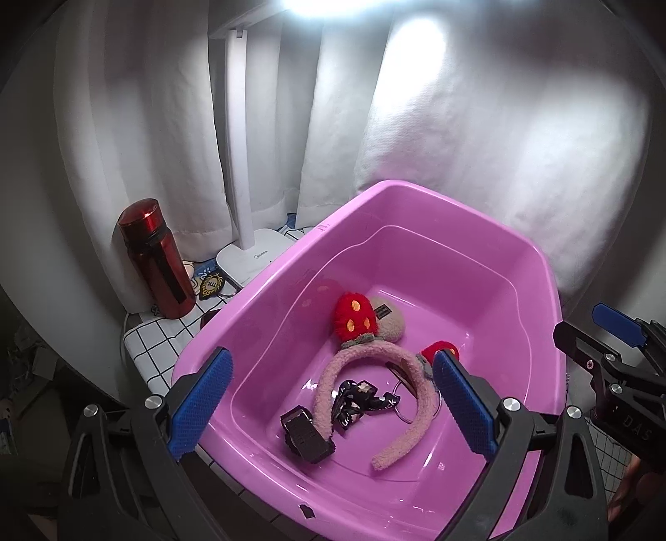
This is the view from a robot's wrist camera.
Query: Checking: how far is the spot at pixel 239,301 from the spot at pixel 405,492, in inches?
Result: 11.1in
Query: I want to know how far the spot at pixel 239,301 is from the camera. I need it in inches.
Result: 6.5in
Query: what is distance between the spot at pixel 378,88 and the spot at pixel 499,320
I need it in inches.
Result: 13.5in
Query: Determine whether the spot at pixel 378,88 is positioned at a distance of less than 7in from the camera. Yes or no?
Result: no
